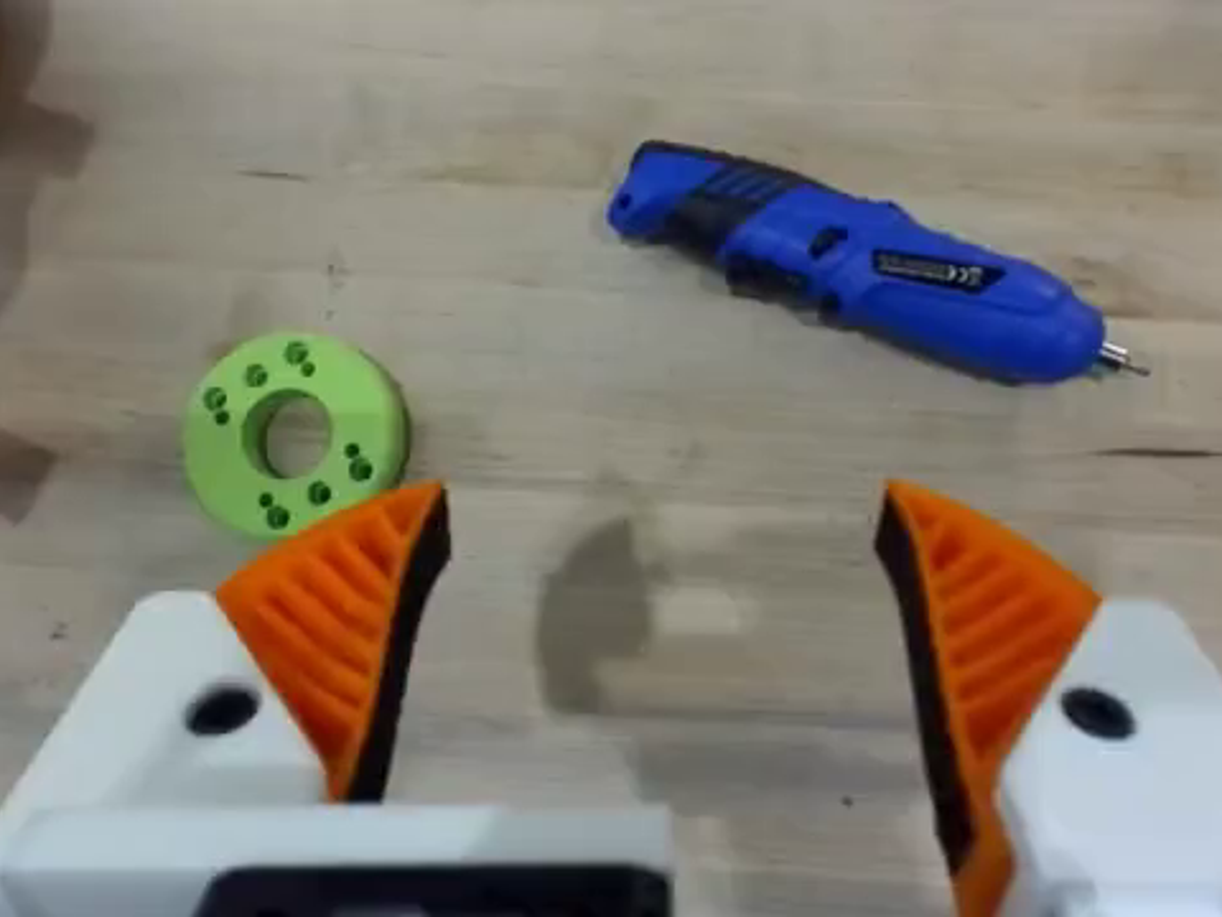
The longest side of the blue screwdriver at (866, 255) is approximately 22.9 centimeters.
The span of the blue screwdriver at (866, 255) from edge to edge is 4.9 centimeters.
